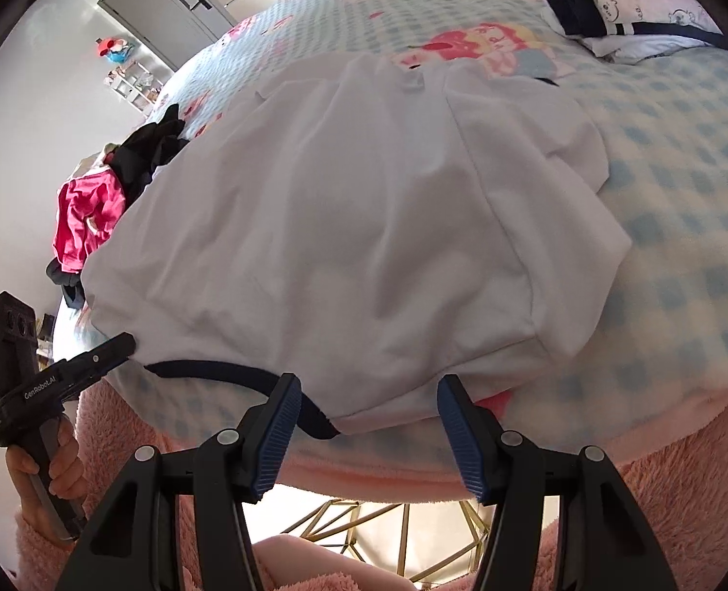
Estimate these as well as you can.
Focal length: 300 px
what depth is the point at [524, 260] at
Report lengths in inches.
3.8

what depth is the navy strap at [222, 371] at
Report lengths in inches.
6.5

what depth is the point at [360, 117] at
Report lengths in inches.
5.2

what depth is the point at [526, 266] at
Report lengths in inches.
3.8

